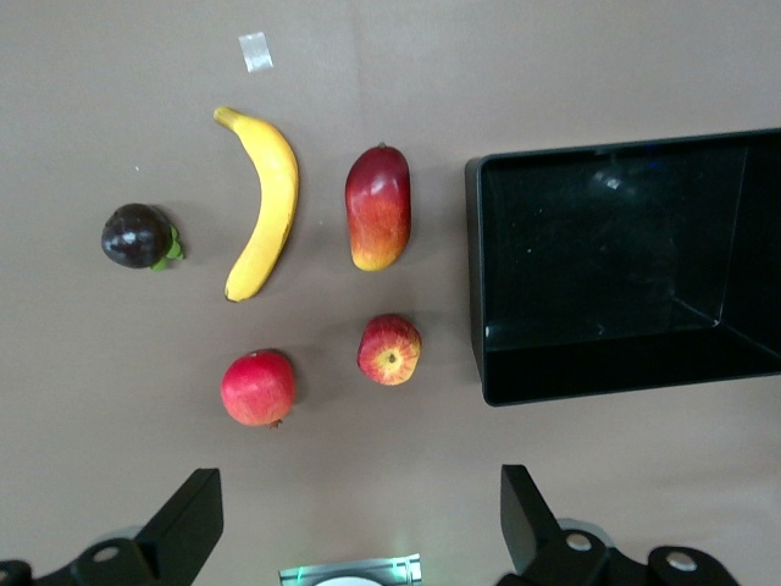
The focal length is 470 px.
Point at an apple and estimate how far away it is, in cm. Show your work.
Location: (388, 350)
Opposite edges: (378, 383), (400, 317)
Span in pixels = sqrt((400 - 378)**2 + (383 - 317)**2) = 70 px
Real span ~ 7.3 cm
Distance = focal length * real span / span in pixels = 470 * 7.3 / 70 = 49.0 cm
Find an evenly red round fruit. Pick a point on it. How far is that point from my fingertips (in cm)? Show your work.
Where the fingertips would meet: at (364, 477), depth ~ 16.4 cm
Evenly red round fruit: at (259, 383), depth ~ 48.6 cm
Ahead = object depth - fingertip depth = 48.6 - 16.4 = 32.2 cm
Right of the fingertips ~ -12.9 cm
Down from the fingertips ~ 2.6 cm
Total distance = sqrt(ahead**2 + right**2 + down**2) = sqrt(32.2**2 + (-12.9)**2 + 2.6**2) = 34.8 cm
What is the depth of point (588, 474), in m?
0.63
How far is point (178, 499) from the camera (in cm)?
12.7
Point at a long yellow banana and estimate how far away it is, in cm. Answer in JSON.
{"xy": [266, 147], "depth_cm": 44.0}
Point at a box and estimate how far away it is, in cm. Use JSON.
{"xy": [625, 261], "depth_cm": 52.9}
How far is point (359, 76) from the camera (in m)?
0.45
